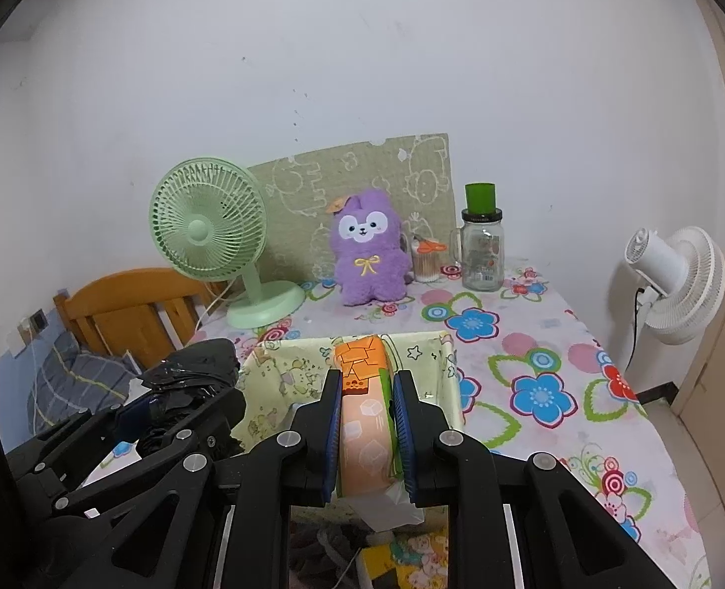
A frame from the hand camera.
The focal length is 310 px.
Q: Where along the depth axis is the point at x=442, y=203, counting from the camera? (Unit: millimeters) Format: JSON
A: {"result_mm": 593}
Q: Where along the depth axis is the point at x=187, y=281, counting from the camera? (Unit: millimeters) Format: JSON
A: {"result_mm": 687}
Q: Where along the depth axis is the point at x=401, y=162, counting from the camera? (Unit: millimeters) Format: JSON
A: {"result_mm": 564}
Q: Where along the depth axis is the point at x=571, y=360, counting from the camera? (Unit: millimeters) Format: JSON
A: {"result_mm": 318}
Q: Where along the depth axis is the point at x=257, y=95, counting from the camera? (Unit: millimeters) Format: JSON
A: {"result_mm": 515}
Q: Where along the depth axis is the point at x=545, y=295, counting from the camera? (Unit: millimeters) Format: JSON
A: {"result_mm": 461}
